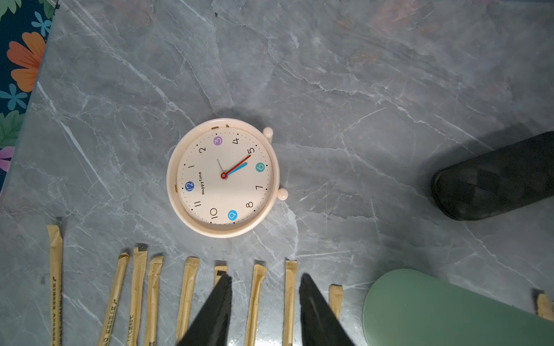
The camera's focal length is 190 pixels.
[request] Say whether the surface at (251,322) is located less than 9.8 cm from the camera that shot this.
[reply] No.
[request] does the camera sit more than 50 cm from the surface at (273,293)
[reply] No.
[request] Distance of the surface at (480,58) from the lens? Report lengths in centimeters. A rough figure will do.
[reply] From where the picture was taken, the surface at (480,58) is about 27 cm away.
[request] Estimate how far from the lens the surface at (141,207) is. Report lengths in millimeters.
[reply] The surface at (141,207) sits 243 mm from the camera.
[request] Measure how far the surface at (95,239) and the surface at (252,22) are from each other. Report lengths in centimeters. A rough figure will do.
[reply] The 3D distance between the surface at (95,239) and the surface at (252,22) comes to 35 cm.
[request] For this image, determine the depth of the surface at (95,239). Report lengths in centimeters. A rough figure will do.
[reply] Along the camera's viewing axis, the surface at (95,239) is 24 cm out.
